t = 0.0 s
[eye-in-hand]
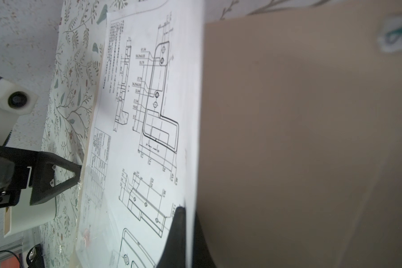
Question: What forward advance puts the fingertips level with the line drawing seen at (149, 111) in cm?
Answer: 5 centimetres.

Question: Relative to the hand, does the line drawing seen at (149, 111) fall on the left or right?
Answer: Left.

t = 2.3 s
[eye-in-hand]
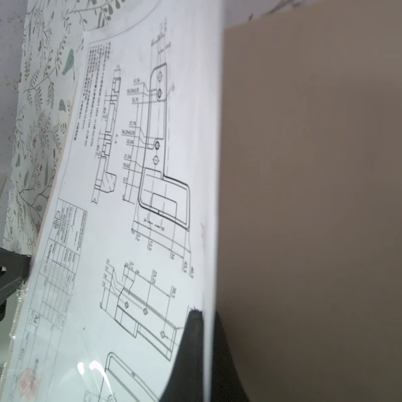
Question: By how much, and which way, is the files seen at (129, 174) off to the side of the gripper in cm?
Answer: Left by 4 centimetres.

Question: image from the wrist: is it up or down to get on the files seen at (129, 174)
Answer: Up.

